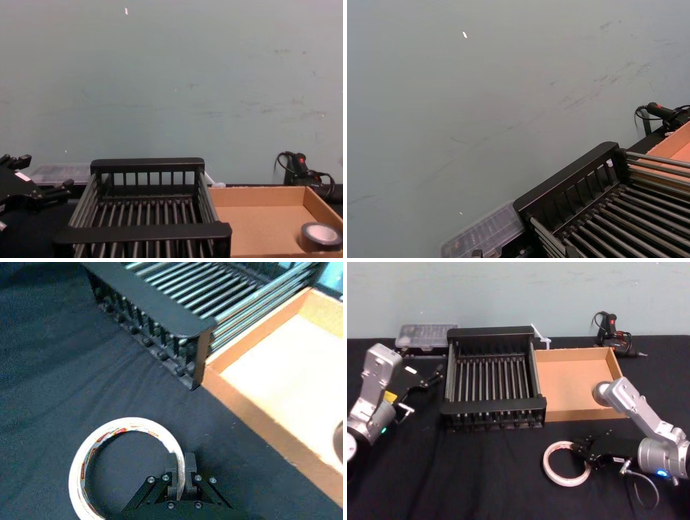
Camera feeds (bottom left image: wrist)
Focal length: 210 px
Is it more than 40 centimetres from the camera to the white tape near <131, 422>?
No.
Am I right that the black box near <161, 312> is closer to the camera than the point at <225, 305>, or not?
Yes.
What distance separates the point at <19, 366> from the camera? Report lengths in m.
0.266
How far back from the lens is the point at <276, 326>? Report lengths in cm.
28.1
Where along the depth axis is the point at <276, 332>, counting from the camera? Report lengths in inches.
11.2
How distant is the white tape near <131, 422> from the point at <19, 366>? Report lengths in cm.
18.0
